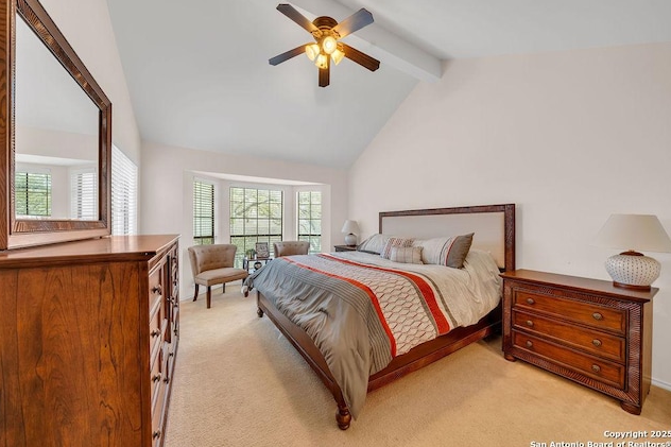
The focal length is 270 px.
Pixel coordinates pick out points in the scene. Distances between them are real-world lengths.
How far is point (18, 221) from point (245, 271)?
10.6 feet

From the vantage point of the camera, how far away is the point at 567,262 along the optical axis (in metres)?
2.55

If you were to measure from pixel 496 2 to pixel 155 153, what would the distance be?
13.7 feet

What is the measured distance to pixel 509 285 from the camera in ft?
8.00

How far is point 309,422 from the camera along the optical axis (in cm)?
169

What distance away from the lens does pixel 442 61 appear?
11.5ft

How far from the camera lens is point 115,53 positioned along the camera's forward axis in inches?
96.6

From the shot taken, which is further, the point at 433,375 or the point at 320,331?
the point at 433,375

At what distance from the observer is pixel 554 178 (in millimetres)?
2627

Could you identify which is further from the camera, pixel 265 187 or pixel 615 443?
pixel 265 187

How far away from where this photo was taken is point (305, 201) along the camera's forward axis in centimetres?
563

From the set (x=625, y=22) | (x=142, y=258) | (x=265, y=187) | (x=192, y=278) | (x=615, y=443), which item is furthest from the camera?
(x=265, y=187)

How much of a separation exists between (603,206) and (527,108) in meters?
1.21

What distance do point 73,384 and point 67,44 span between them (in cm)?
165

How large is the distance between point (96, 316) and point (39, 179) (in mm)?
769

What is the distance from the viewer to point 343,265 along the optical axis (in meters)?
2.76

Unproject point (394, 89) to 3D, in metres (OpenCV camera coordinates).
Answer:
(0.87, -1.97, 3.97)

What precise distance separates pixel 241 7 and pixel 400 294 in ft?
9.60

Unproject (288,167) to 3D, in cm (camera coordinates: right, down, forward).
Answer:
(-86, -103, 489)

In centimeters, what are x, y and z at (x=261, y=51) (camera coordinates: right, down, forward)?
(-80, -187, 292)

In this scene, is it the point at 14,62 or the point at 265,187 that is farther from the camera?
the point at 265,187

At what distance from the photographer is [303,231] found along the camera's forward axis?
565 centimetres

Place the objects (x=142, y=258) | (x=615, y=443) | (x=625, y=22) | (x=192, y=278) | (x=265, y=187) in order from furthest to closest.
(x=265, y=187), (x=192, y=278), (x=625, y=22), (x=615, y=443), (x=142, y=258)
